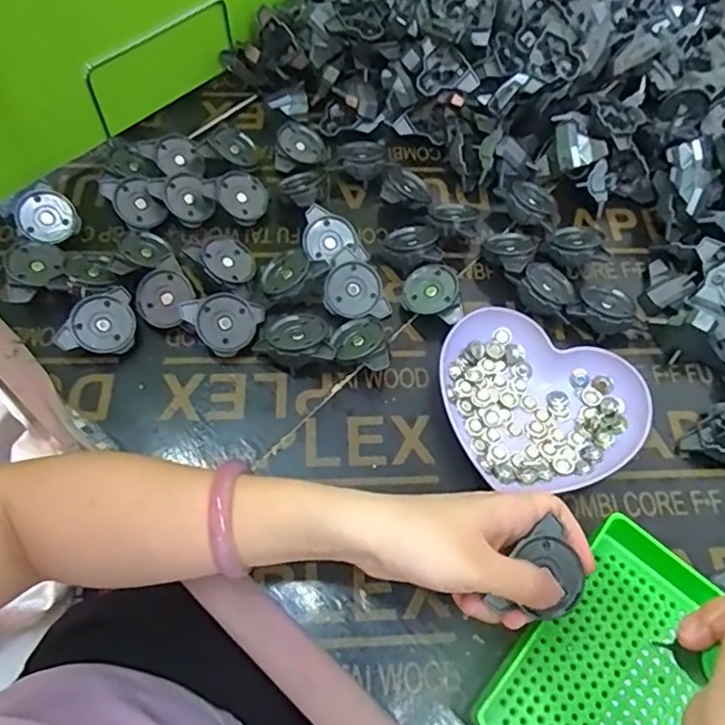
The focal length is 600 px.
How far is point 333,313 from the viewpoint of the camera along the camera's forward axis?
1.517 feet

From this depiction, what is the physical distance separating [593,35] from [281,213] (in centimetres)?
30.7

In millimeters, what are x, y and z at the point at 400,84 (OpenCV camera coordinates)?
(34, -250, 537)

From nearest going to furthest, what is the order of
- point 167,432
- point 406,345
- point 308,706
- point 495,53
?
point 308,706, point 167,432, point 406,345, point 495,53

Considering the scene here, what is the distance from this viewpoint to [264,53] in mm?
548

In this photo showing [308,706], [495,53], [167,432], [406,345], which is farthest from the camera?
[495,53]

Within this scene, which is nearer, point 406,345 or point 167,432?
point 167,432

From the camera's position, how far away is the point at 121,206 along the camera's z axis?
48.4 centimetres

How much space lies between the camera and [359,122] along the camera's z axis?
54.2 centimetres

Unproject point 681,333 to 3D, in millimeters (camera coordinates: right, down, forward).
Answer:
(238, -22, 445)

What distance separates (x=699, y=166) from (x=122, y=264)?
472mm

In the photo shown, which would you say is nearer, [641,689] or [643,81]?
[641,689]

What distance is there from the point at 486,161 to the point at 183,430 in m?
0.34

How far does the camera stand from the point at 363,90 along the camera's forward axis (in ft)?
1.77

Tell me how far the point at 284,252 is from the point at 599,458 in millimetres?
281

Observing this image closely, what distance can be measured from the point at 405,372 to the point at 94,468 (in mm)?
221

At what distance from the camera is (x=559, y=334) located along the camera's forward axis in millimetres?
473

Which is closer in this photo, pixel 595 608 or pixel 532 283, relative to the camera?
pixel 595 608

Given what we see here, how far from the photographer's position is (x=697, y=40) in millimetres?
575

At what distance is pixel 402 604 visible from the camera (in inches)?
14.64

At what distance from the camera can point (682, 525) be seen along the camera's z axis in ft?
1.32

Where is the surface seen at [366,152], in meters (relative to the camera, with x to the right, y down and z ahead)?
(0.004, -0.184, 0.524)

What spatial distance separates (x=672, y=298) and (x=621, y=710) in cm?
30.1
